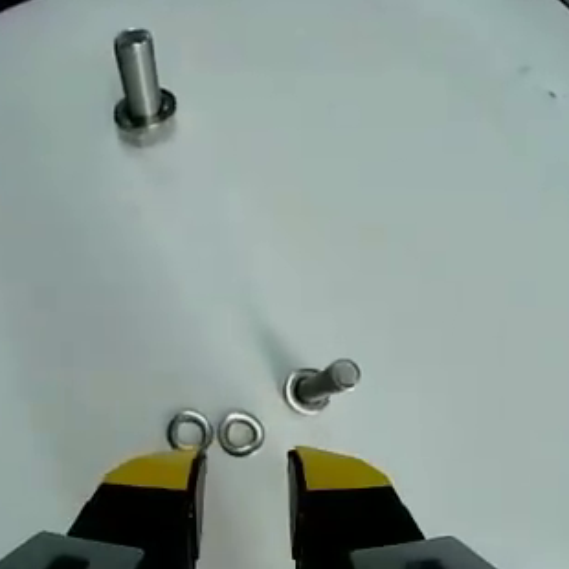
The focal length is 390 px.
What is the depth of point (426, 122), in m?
0.232
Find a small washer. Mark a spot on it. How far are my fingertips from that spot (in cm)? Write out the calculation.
Where the fingertips would meet: pixel (265, 438), depth ≈ 12.8 cm
Small washer: pixel (237, 419), depth ≈ 15.8 cm
Ahead = object depth − fingertip depth = 15.8 − 12.8 = 3.0 cm
Right of the fingertips ≈ -0.9 cm
Down from the fingertips ≈ 0.4 cm
Straight-line distance = √(ahead² + right² + down²) = √(3.0² + (-0.9)² + 0.4²) = 3.2 cm
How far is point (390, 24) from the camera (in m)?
0.284
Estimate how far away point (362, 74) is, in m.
0.247
